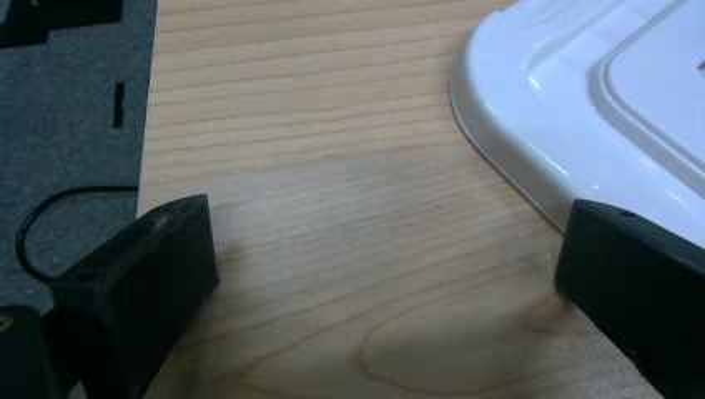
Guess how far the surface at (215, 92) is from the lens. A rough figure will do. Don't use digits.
One hundred twenty-six millimetres
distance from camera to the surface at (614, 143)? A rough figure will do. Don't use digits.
One hundred ten millimetres
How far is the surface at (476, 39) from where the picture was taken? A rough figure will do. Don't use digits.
One hundred seventeen millimetres
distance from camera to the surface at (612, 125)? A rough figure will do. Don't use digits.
One hundred eleven millimetres
